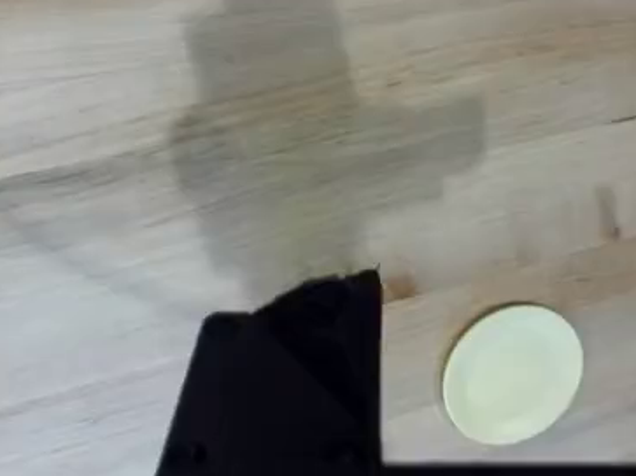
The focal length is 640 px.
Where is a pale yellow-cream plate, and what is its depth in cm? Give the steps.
Position in the image: (517, 359)
Edges: (458, 428), (565, 321)
Apparent span = sqrt((565 - 458)^2 + (428 - 321)^2) = 151 px
True span ≈ 11.4 cm
Distance = focal length * true span / apparent span = 640 * 11.4 / 151 = 48.3 cm
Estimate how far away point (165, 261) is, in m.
0.399
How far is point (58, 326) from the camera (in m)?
0.391
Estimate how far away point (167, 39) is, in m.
0.365
